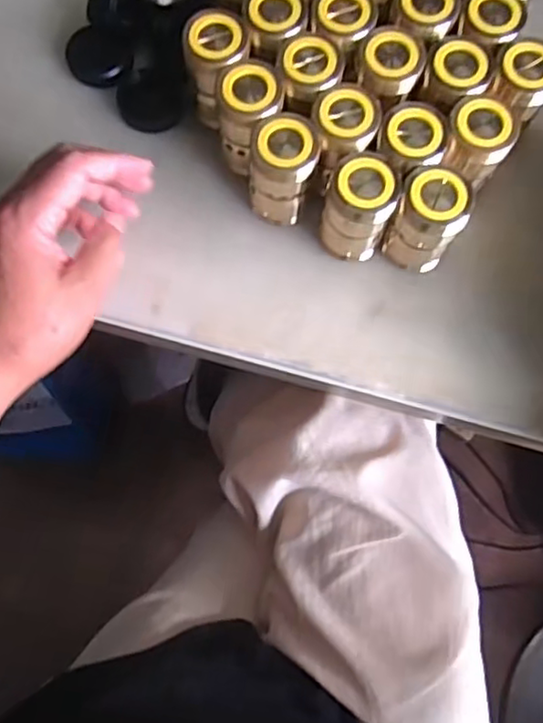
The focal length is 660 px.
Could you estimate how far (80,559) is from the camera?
43.25 inches

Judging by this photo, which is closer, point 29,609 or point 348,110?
point 348,110

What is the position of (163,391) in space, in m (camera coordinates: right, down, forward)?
(-0.182, 0.050, 1.113)

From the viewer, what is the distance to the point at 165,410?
108.9 cm

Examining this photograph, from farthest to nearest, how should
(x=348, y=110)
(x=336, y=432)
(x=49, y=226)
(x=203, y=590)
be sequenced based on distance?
1. (x=203, y=590)
2. (x=336, y=432)
3. (x=348, y=110)
4. (x=49, y=226)

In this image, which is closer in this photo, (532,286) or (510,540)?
(532,286)

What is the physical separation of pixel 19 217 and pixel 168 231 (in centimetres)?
10.9

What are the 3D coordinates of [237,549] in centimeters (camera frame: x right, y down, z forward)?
(-2.8, 15.6, 55.6)

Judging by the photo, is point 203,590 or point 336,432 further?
point 203,590

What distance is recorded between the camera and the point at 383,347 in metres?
0.42

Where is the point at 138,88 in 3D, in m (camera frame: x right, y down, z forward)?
(-0.091, -0.186, 0.438)

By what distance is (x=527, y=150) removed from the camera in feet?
1.46

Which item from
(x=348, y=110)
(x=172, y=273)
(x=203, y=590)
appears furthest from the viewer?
(x=203, y=590)

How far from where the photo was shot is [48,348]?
343 mm

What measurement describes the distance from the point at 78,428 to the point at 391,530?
0.77 m

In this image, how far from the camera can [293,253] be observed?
43.0cm

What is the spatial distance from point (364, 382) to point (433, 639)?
17.7 cm

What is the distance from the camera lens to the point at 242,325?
0.42m

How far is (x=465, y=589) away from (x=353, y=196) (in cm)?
27.8

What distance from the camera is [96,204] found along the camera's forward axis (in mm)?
399

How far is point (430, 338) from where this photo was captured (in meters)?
0.43

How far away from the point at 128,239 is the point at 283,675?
0.31 metres

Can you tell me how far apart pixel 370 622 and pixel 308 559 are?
0.06 metres
